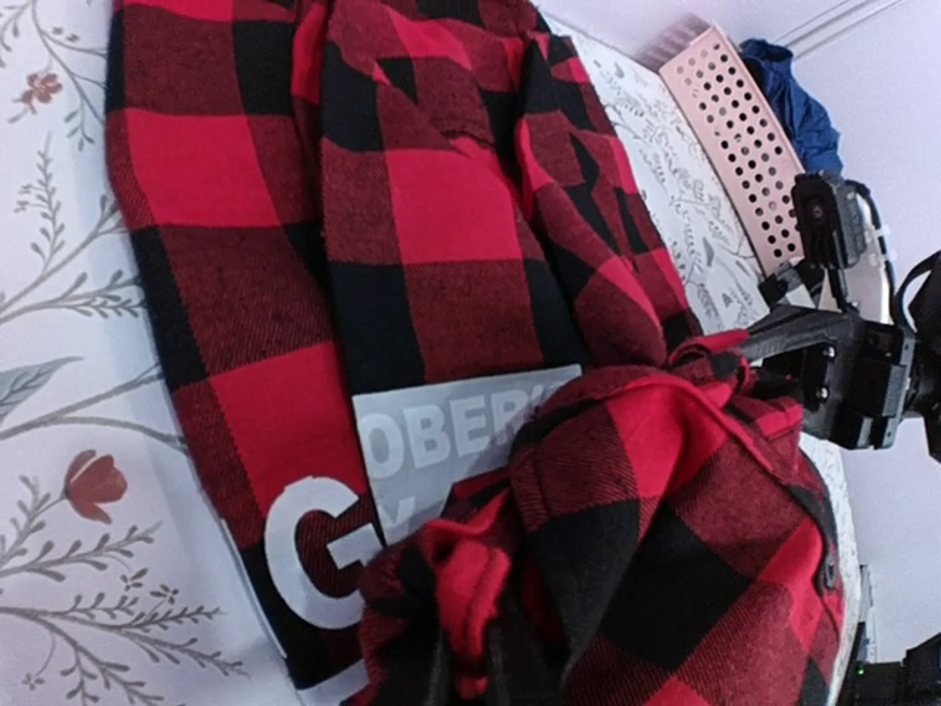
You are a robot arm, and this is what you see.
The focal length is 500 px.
Prompt: Tell me how far the end effector's fingertips are from the tartan at pixel (377,197).
Response: 10.3 cm

Prompt: Left/right offset of the grey printed label with respect to the end effector?
Response: 1.0 cm to the left

Prompt: Should the gripper go up or down in the onboard camera view so it's aimed squarely at the grey printed label?
Response: up

